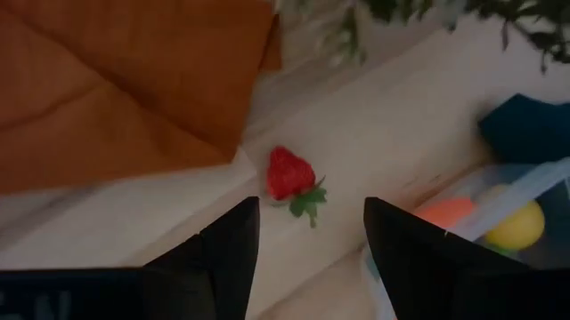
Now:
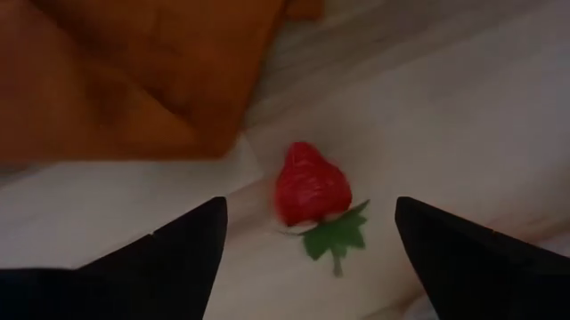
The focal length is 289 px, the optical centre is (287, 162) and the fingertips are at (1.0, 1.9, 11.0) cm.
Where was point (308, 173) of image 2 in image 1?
[286, 165]
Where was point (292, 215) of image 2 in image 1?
[280, 193]
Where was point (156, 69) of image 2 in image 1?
[183, 113]
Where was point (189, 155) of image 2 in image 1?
[212, 163]
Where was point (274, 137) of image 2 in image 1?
[261, 146]
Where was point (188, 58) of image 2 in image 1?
[202, 103]
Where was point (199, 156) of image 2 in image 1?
[217, 164]
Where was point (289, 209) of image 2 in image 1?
[277, 189]
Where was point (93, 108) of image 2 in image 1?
[155, 143]
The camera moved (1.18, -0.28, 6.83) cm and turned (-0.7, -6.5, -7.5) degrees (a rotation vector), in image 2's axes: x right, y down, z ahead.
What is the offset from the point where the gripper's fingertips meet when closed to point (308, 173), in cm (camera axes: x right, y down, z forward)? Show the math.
In image 1: (286, 165)
Lens distortion: small
Without the rotation = (286, 165) rotated by (0.7, 6.5, 7.5) degrees = (319, 163)
Disparity in x = 319 − 308 = 11 px
Pixels from centre = 319 − 287 = 32 px
Depth = (focal length × move right − pixels from centre × move ahead) ÷ disparity = (289 × 1.18 − 32 × 6.83) ÷ 11 = (341.02 − 218.56) ÷ 11 = 122.46 ÷ 11 = 11.1 cm
Right of the camera = (x − centre x) × depth ÷ focal length = (308 − 287) × 11.1 ÷ 289 = 0.8 cm
Down from the camera = (y − centre y) × depth ÷ focal length = (173 − 162) × 11.1 ÷ 289 = 0.4 cm
Offset = (right, down, depth) − fingertips = (0.8, 0.4, 11.1) − (1.0, 1.9, 11.0) = (-0.2, -1.5, 0.1) cm
Between the fingers? maybe
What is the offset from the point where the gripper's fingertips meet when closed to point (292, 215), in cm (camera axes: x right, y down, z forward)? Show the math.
In image 1: (280, 193)
Lens distortion: small
Without the rotation = (280, 193) rotated by (0.7, 6.5, 7.5) degrees = (309, 190)
Disparity in y = 190 − 215 = -25 px
Pixels from centre = 190 − 162 = 28 px
Depth = (focal length × move down − pixels from centre × move ahead) ÷ disparity = (289 × (-0.28) − 28 × 6.83) ÷ (-25) = (-80.92 − 191.24) ÷ (-25) = -272.16 ÷ (-25) = 10.9 cm
Right of the camera = (x − centre x) × depth ÷ focal length = (292 − 287) × 10.9 ÷ 289 = 0.2 cm
Down from the camera = (y − centre y) × depth ÷ focal length = (215 − 162) × 10.9 ÷ 289 = 2.0 cm
Offset = (right, down, depth) − fingertips = (0.2, 2.0, 10.9) − (1.0, 1.9, 11.0) = (-0.8, 0.1, -0.1) cm
Between the fingers? yes
